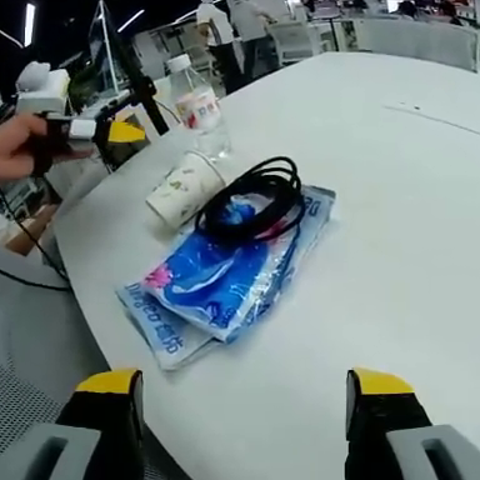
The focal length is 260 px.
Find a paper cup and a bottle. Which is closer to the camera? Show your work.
Paper cup: at (195, 180), depth ≈ 28.5 cm
Bottle: at (195, 100), depth ≈ 31.7 cm
Depths: 28.5 < 31.7
Closer to the camera: paper cup
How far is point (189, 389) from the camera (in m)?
0.183
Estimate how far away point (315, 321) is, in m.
0.188
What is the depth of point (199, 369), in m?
0.192
